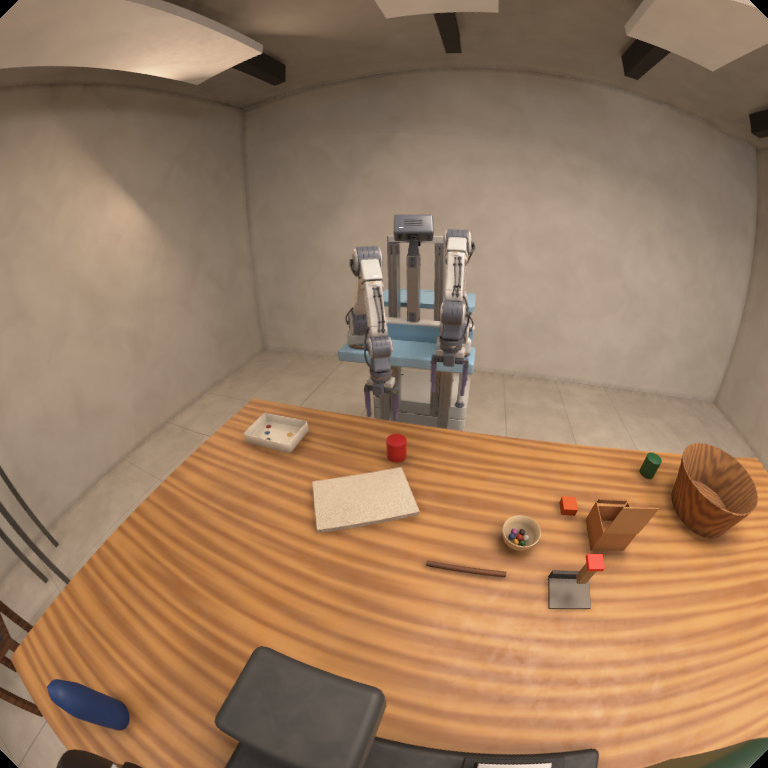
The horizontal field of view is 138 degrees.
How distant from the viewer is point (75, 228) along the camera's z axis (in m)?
1.35

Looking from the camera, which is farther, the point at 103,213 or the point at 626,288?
the point at 626,288

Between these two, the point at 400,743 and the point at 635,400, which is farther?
the point at 635,400

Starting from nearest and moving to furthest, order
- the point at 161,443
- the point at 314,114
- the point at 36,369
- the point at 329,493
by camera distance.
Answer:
the point at 329,493
the point at 36,369
the point at 161,443
the point at 314,114

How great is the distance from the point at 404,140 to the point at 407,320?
7.664ft

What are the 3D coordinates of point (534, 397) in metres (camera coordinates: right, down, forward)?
(1.446, 0.130, 2.839)

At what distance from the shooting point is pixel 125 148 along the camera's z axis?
4.893 feet

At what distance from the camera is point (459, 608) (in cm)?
61.3

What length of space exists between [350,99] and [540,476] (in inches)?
140.09

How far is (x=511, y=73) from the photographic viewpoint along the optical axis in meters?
1.78

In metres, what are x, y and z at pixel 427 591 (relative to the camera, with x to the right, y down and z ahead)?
(0.106, 0.507, 0.663)

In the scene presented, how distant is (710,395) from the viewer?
247.0 cm

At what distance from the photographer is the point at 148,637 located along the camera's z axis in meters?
0.46

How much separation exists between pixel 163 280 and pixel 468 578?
313.0 cm

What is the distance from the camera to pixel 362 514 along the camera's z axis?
0.87 m

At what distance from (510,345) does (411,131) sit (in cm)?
237.5

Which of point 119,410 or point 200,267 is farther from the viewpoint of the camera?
point 200,267

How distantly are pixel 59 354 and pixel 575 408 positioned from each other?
4.34m

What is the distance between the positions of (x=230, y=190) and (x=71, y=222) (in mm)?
1924

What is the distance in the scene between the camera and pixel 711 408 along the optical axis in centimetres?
239.2

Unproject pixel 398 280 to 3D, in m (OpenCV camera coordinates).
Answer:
(0.063, -0.447, 1.330)

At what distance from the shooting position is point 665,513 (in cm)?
72.9

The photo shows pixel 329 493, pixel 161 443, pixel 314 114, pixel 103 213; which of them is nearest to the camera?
pixel 329 493
